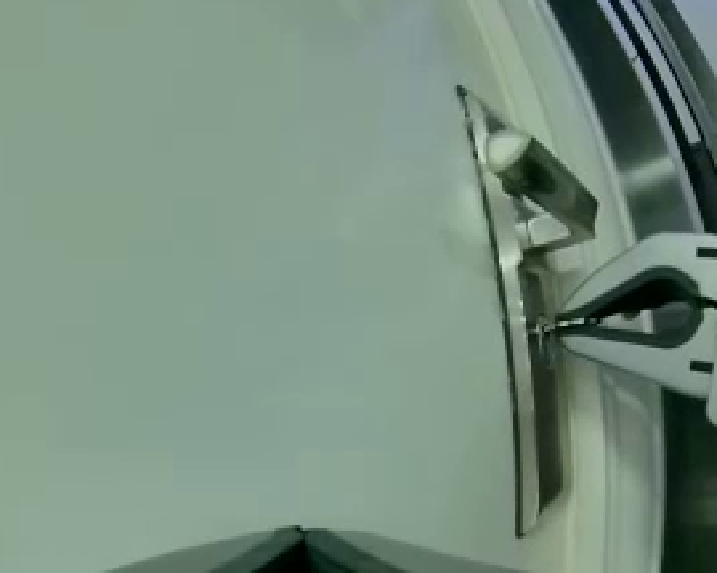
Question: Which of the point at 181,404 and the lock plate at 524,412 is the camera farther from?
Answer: lock plate at 524,412

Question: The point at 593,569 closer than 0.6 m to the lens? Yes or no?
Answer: yes

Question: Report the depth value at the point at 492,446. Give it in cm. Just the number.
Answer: 22.8

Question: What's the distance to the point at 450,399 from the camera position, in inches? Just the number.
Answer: 8.3

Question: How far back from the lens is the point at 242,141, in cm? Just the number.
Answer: 16.3

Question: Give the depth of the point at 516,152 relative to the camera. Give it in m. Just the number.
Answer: 0.175

